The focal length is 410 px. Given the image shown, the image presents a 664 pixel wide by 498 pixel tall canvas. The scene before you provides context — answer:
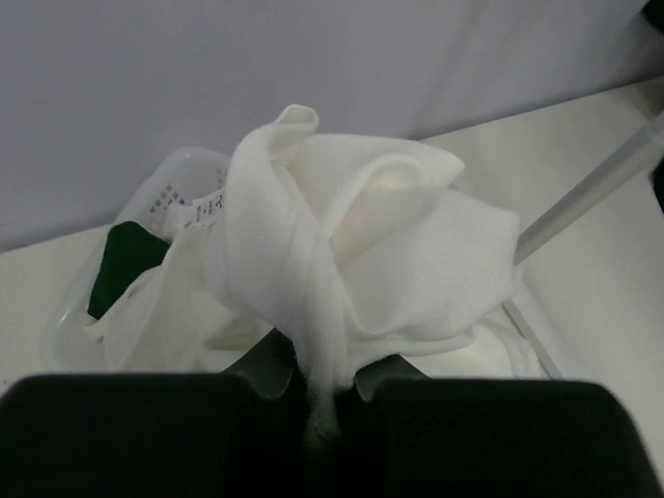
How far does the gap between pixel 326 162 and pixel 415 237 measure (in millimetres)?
42

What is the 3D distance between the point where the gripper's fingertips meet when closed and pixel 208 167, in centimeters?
33.9

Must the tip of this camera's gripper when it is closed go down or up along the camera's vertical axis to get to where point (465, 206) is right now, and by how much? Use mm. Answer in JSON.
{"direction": "up", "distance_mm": 31}

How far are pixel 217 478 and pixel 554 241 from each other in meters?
0.58

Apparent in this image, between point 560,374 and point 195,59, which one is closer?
point 195,59

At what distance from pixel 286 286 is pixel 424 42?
41.8 cm

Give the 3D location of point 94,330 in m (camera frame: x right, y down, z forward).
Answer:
(-0.216, 0.070, 0.363)

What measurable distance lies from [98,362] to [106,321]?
0.04 meters

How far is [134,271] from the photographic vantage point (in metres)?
0.36

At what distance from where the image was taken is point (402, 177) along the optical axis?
0.12 meters

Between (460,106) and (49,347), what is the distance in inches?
21.57

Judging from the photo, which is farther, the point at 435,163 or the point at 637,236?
the point at 637,236

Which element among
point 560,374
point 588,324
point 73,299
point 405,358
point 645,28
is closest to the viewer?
point 405,358

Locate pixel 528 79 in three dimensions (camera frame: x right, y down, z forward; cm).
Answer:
(26.8, -23.8, 55.0)

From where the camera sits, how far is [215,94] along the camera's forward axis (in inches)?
15.52

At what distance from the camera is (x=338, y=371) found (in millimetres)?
81

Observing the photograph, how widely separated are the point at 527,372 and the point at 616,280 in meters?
0.43

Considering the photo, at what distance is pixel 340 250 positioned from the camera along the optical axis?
0.341ft

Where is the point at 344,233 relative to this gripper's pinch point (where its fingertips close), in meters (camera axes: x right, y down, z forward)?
(0.005, -0.024, -0.043)

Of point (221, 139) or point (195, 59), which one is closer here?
point (195, 59)

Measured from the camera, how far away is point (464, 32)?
1.413ft

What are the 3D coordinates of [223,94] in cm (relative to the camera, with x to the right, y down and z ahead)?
(-10.9, -15.6, 39.8)

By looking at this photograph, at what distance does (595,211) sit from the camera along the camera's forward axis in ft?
1.80

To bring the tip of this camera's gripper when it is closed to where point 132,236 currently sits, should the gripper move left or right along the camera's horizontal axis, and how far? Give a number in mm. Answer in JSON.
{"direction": "left", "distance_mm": 174}

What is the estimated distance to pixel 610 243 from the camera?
0.53 m

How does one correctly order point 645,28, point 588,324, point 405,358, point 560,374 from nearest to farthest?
point 405,358 < point 560,374 < point 588,324 < point 645,28

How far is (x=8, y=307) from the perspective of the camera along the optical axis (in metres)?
0.47
